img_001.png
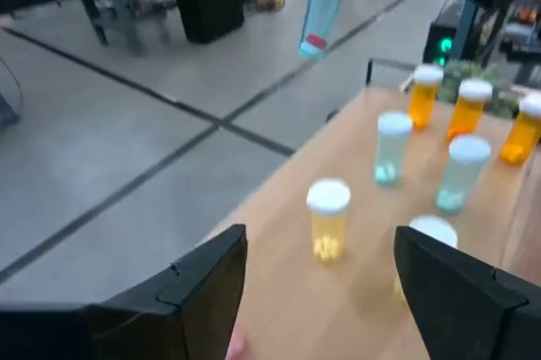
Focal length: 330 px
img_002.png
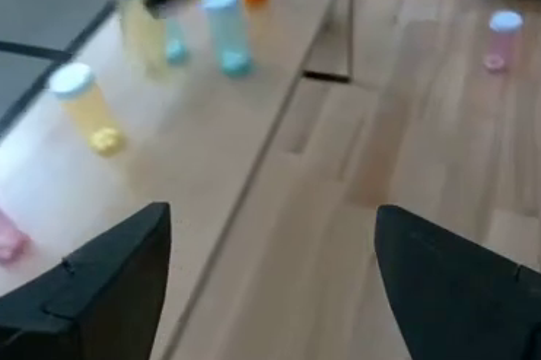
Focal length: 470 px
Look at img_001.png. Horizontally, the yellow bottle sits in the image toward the right.
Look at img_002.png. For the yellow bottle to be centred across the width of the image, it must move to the right.
